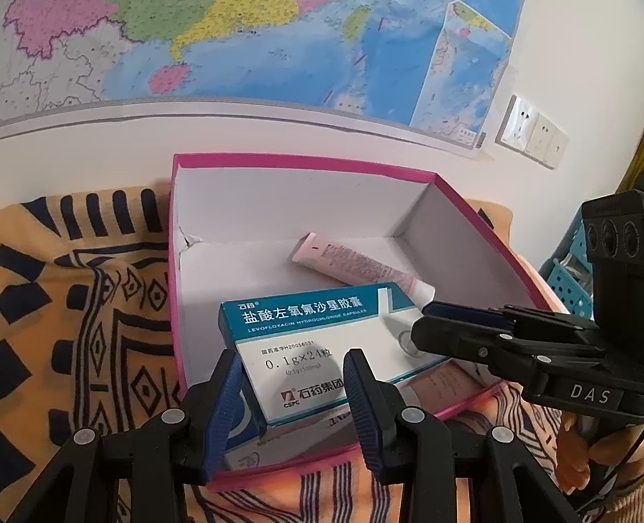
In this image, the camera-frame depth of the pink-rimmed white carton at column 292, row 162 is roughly 0.27 metres.
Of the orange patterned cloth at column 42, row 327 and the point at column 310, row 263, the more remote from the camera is the point at column 310, row 263.
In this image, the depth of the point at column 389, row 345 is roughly 0.15 metres.
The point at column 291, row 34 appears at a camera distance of 0.23 metres.
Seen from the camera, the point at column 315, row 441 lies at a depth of 0.17 metres.
